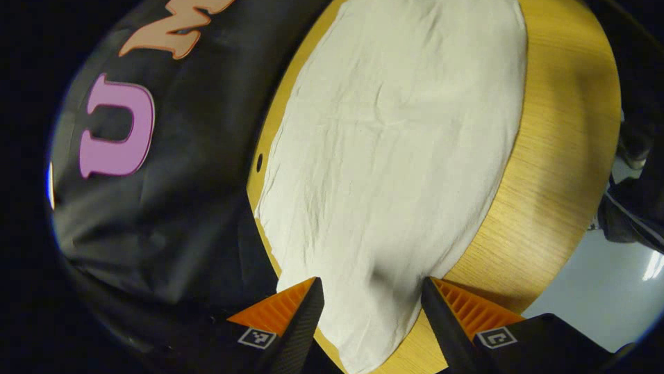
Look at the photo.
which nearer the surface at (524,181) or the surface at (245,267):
the surface at (524,181)
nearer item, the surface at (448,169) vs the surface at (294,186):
the surface at (448,169)
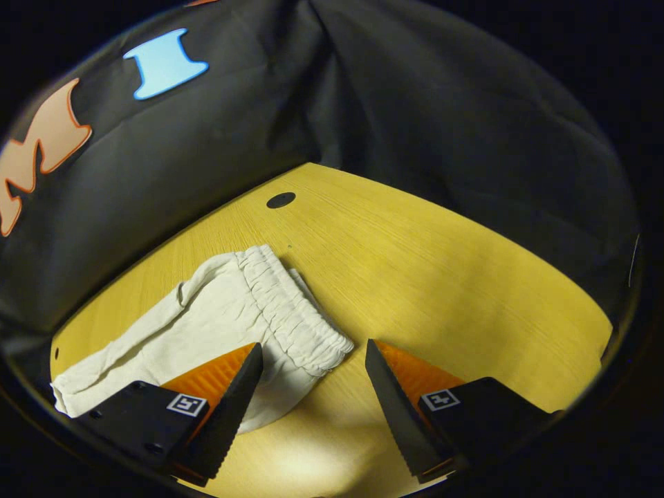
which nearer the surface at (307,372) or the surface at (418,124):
the surface at (307,372)
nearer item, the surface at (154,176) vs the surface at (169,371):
the surface at (169,371)
